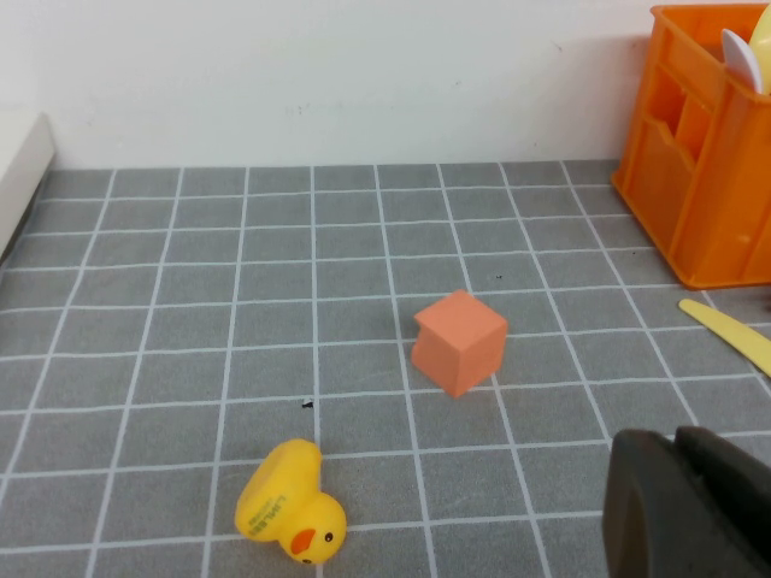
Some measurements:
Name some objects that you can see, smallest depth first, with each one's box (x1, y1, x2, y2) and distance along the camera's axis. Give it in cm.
yellow rubber duck: [235, 440, 347, 564]; 30.6 cm
orange cube: [411, 290, 507, 397]; 38.0 cm
white plastic spoon: [722, 29, 763, 94]; 39.3 cm
yellow plastic knife: [678, 299, 771, 377]; 43.2 cm
orange plastic crate: [613, 5, 771, 289]; 44.5 cm

